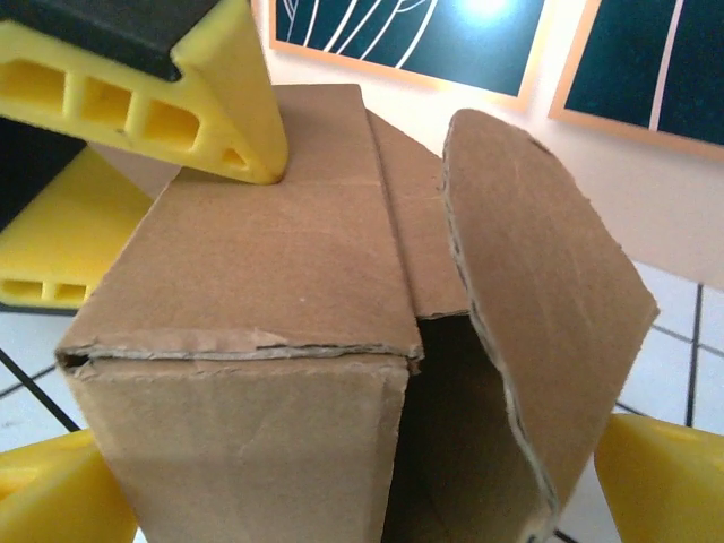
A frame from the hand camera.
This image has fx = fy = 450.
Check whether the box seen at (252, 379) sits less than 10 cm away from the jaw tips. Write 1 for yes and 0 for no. 1
